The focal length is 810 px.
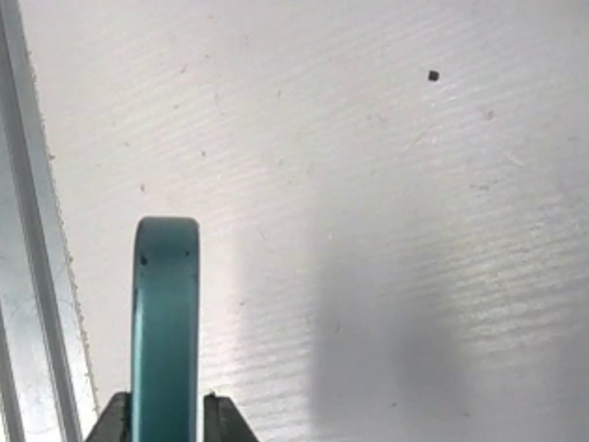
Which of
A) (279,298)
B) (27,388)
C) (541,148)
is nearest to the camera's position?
(541,148)

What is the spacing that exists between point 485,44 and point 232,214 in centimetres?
10.6

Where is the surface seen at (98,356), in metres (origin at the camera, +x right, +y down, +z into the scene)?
(-0.081, 0.055, 0.321)

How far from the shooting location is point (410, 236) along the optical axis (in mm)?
289

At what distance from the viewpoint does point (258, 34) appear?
1.044ft

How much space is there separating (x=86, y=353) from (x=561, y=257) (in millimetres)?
184

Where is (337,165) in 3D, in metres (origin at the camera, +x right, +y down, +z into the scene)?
(0.014, -0.019, 0.301)

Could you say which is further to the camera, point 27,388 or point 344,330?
point 27,388

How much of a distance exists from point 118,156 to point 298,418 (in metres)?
0.129

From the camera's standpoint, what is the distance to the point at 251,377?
300 millimetres

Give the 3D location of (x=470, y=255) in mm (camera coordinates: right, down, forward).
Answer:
(58, 12, 282)

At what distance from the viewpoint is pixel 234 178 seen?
31.3 centimetres

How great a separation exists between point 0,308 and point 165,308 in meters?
0.278

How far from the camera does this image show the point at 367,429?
0.284 metres

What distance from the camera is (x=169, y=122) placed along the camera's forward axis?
0.326m

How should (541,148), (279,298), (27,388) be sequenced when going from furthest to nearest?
(27,388)
(279,298)
(541,148)

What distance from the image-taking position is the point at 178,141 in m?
0.323

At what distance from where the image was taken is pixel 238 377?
0.302 meters

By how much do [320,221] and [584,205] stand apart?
8.7 cm

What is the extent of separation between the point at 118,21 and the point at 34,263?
0.353 ft

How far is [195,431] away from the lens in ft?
0.301

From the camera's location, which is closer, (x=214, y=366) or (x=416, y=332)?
(x=416, y=332)
